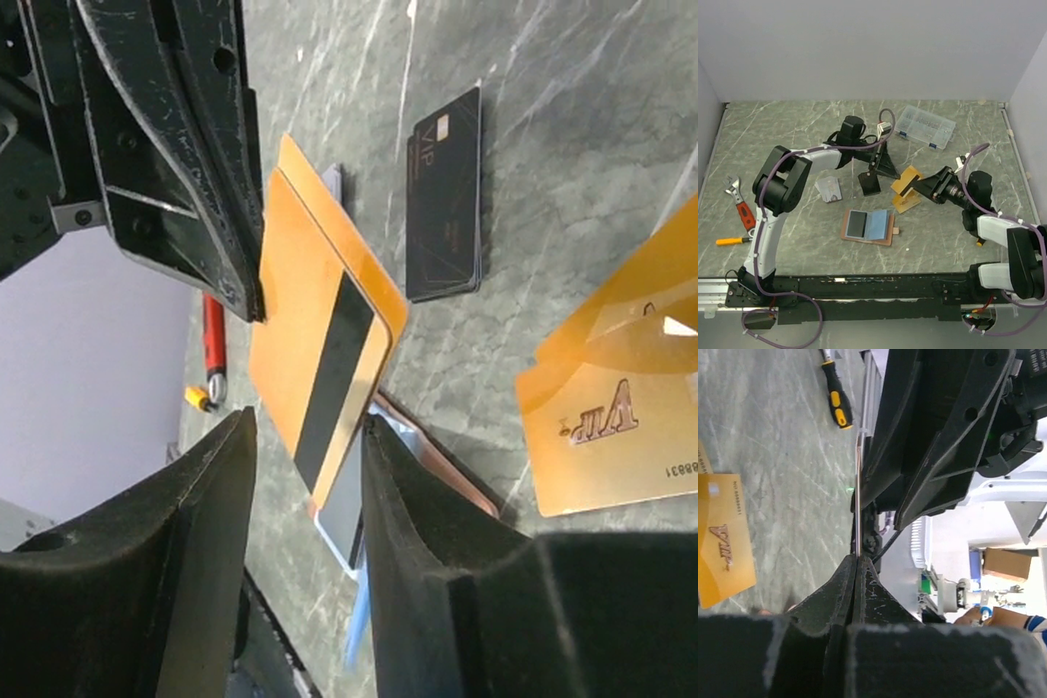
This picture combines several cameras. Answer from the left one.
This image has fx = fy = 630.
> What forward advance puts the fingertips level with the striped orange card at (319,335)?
1.7 cm
